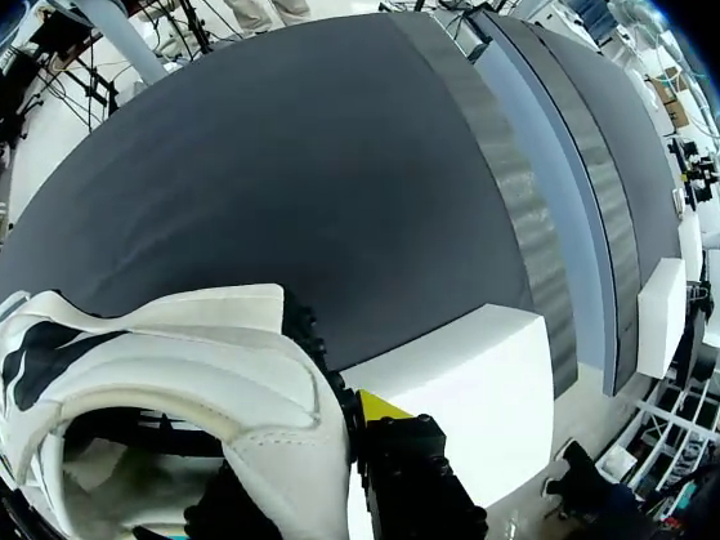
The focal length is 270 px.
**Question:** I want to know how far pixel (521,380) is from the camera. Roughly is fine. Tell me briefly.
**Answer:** Roughly 287 mm from the viewpoint.

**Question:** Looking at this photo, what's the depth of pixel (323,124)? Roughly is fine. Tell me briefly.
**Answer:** Somewhere near 401 mm.

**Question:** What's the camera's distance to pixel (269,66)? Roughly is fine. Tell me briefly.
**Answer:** Maybe 389 mm.

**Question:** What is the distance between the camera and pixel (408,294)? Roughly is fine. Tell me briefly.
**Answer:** Estimated at 413 mm.

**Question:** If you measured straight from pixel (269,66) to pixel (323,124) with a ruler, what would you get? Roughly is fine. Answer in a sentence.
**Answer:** They're about 183 mm apart.

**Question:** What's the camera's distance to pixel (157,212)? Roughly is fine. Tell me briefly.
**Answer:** Roughly 358 mm.

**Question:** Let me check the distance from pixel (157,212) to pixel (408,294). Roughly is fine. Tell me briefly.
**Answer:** About 438 mm, straight-line.

